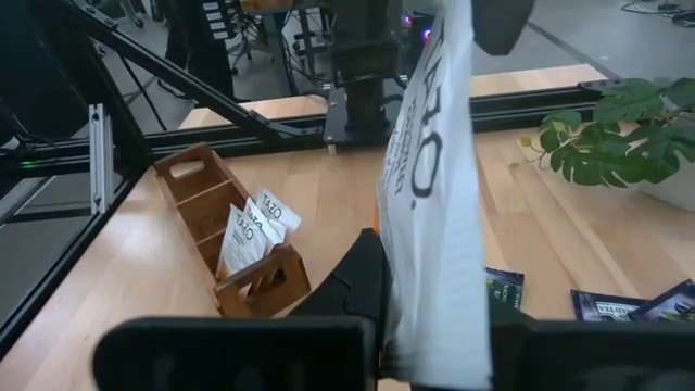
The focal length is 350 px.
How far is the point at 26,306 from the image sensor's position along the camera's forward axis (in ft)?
1.177

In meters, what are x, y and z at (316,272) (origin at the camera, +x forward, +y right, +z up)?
(0.351, -0.030, -0.079)

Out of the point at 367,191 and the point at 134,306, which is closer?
the point at 134,306

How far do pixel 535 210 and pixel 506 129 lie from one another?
16.4 centimetres

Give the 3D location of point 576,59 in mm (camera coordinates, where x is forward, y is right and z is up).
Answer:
(2446, 1605, 934)

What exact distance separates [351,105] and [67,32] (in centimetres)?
36.0

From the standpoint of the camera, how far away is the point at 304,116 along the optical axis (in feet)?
1.863

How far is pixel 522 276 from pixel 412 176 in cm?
29.0

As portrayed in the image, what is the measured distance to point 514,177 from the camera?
42.0 cm

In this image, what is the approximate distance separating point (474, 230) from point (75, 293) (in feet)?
1.475

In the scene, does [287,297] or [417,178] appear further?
[287,297]

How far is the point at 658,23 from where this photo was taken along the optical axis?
2.701 metres

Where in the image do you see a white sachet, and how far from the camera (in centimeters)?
[428,217], 6.3 centimeters

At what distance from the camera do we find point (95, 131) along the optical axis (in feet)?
1.602

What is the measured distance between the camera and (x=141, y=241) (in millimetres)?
420

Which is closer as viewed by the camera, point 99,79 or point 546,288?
point 546,288

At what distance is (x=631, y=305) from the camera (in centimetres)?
27.9

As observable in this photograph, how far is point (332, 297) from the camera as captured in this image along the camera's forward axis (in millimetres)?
66
